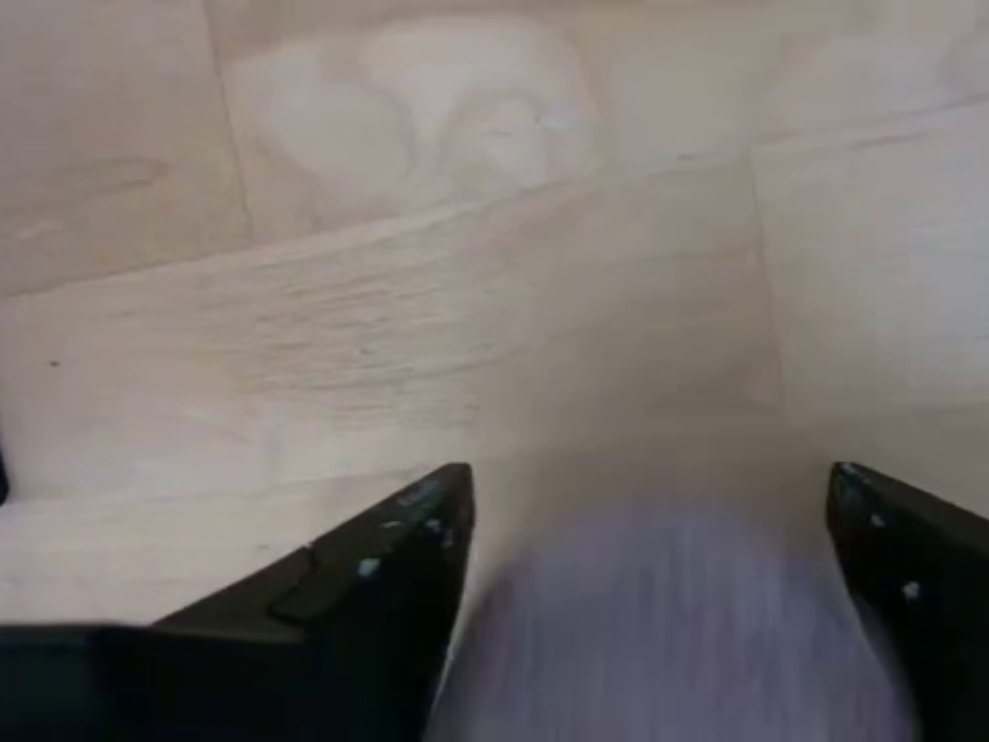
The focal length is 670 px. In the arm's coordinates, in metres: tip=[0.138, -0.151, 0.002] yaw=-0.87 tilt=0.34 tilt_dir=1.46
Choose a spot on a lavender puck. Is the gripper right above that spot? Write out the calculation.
Lavender puck: at (672, 631)
Where the gripper would land: (652, 477)
Error right in the picture ≈ 0.004 m
Error up in the picture ≈ -0.027 m
Picture right, in the arm's axes = (cos(yaw), sin(yaw)) = (cos(-0.87), sin(-0.87)) = (0.645, -0.764)
Picture up, in the arm's axes = (-sin(yaw), cos(yaw)) = (0.764, 0.645)
Move = error right × picture right + error up × picture up = 0.004 × (0.645, -0.764) + (-0.027) × (0.764, 0.645) = (-0.018, -0.020) m
Target = tip + move = (0.138, -0.151) + (-0.018, -0.020) = (0.120, -0.171) m
Distance to move = √((-0.018)² + (-0.020)²) = 0.027 m
Lined up (within 0.02 m)? 0.027 ≥ 0.02, so no
